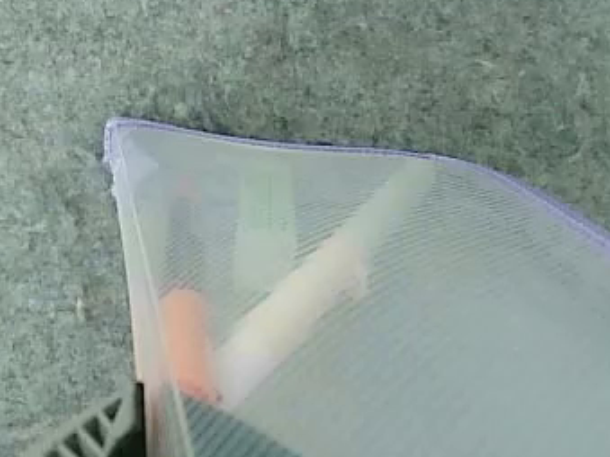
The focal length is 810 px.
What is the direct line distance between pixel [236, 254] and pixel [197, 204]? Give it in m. 0.022 m.
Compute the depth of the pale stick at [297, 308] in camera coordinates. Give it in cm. 22.0 cm.
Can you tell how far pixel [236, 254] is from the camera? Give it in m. 0.230 m.
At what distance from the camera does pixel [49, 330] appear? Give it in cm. 25.7 cm.
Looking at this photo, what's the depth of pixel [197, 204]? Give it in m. 0.241 m.
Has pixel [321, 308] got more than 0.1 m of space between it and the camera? Yes.
